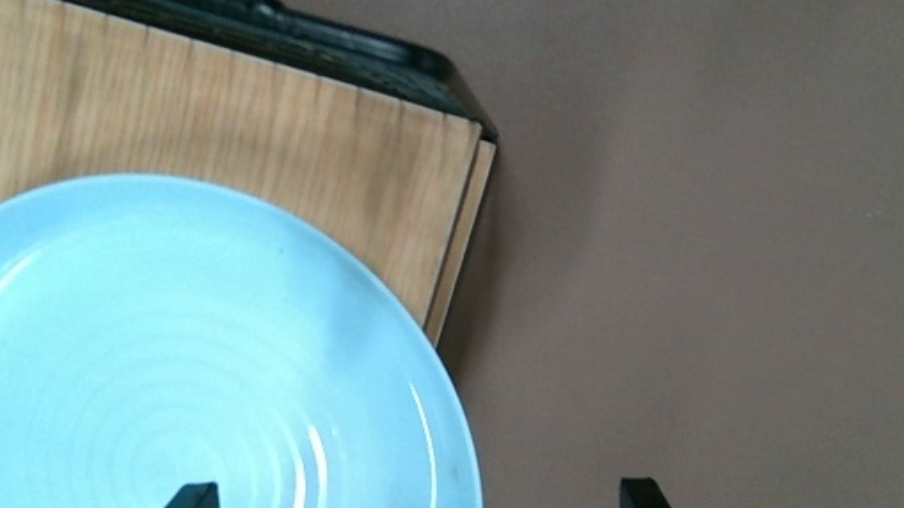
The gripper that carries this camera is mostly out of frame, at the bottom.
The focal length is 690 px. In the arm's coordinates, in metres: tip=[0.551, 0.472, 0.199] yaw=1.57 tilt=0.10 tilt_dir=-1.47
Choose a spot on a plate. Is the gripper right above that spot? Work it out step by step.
Plate: pixel (119, 338)
Spot straight below the gripper: (435, 448)
Gap right in the picture ~ -0.091 m
Gap up in the picture ~ 0.029 m
Picture right, in the arm's axes = (cos(yaw), sin(yaw)) = (cos(1.57), sin(1.57)) = (0.001, 1.000)
Picture up, in the arm's axes = (-sin(yaw), cos(yaw)) = (-1.000, 0.001)
Move = gap right * picture right + gap up * picture up = -0.091 * (0.001, 1.000) + 0.029 * (-1.000, 0.001) = (-0.029, -0.091) m
Target = tip + move = (0.551, 0.472) + (-0.029, -0.091) = (0.522, 0.381) m
Distance to move = sqrt((-0.029)**2 + (-0.091)**2) = 0.096 m
Lined up (within 0.02 m)? 0.096 >= 0.02, so no
